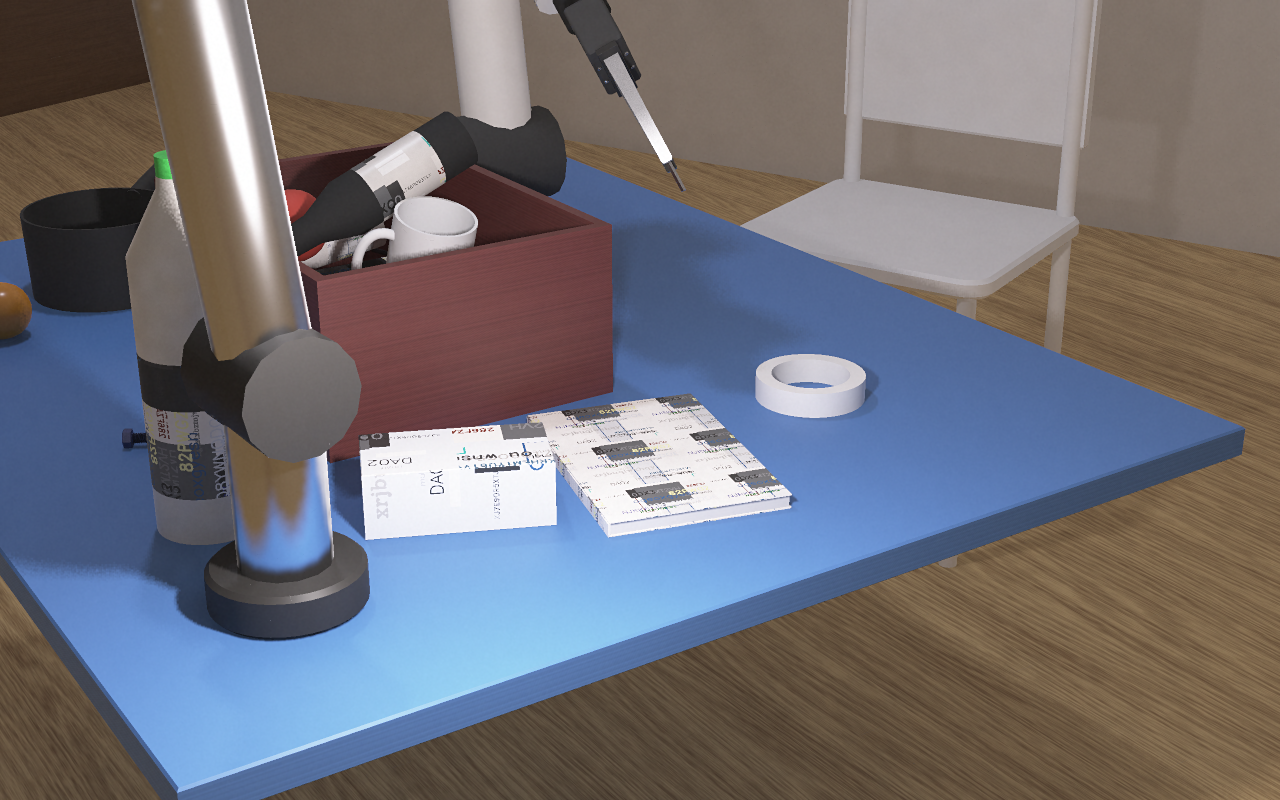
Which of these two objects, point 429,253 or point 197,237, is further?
point 429,253

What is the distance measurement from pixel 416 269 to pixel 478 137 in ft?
1.395

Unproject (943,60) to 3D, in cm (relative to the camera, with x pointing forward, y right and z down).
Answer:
(285.2, 49.0, -54.8)

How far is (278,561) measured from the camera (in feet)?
4.213

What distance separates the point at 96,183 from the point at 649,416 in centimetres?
346.2

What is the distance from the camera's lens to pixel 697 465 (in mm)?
1535

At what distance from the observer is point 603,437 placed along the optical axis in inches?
62.63

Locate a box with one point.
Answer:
(457, 480)

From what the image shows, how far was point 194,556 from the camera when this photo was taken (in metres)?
1.406

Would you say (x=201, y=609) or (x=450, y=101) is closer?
(x=201, y=609)

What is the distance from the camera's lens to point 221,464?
4.604 ft

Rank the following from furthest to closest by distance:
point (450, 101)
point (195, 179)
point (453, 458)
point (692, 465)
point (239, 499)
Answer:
point (450, 101) > point (692, 465) > point (453, 458) > point (239, 499) > point (195, 179)

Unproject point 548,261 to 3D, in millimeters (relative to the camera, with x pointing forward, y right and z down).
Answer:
(1633, -85, -128)

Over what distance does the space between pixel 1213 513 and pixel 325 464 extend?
195.7 cm

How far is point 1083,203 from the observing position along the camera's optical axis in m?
4.340

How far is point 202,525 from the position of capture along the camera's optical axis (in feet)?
4.650

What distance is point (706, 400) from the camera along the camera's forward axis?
1.705 meters

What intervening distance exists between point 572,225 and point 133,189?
63.8cm
